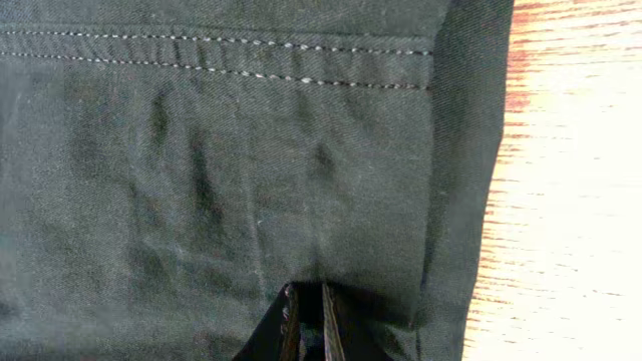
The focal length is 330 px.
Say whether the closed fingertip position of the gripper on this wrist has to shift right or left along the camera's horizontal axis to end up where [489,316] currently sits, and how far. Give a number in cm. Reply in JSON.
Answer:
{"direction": "right", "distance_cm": 4.5}

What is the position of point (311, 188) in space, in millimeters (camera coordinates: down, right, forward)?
(2, -2, 90)

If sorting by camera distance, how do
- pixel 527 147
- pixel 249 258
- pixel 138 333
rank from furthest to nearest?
pixel 138 333 > pixel 249 258 > pixel 527 147

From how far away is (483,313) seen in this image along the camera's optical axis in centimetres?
8.4

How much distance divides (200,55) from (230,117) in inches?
0.74

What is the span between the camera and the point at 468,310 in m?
0.085

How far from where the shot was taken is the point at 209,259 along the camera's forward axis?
10.3cm

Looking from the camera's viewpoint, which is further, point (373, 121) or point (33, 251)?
point (33, 251)

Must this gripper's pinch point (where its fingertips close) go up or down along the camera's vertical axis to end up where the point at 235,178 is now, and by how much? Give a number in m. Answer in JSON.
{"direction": "up", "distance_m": 0.035}

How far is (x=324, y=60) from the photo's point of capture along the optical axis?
81 mm

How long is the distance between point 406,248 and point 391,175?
0.063 feet

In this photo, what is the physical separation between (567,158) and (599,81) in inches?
0.70

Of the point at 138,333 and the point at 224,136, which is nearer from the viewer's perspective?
the point at 224,136

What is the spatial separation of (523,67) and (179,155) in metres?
0.095

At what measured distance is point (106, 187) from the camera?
10.9 centimetres

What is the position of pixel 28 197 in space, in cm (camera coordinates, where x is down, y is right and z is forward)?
(0.7, -11.1, 12.4)

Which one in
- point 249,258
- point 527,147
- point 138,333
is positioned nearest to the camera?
point 527,147

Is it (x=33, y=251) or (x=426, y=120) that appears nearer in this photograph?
(x=426, y=120)

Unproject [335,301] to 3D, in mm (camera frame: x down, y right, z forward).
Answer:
(29, 4, 78)

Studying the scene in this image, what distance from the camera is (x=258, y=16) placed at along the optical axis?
8.5 cm

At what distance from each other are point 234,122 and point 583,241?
0.309ft

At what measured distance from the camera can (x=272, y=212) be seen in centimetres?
9.5

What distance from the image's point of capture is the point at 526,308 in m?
0.081

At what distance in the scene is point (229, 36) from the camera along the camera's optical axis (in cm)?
8.6

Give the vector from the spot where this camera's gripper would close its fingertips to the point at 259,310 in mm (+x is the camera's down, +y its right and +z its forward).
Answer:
(7, -18, 8)

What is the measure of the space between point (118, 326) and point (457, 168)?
13.4 cm

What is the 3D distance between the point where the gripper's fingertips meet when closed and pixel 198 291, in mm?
42
